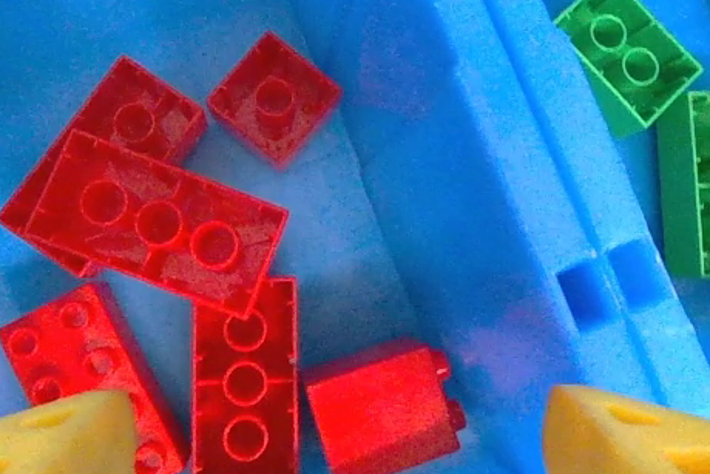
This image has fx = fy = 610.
<question>Going to the red lego at 277,98 after the green brick at 636,67, would the gripper head left or right?</question>
<answer>Left.</answer>
<question>An instruction says 'move ___ from the green brick at 636,67 to reach the red lego at 277,98' in the camera's view. Which word would make it wrong, left or right?</question>
<answer>Right.</answer>
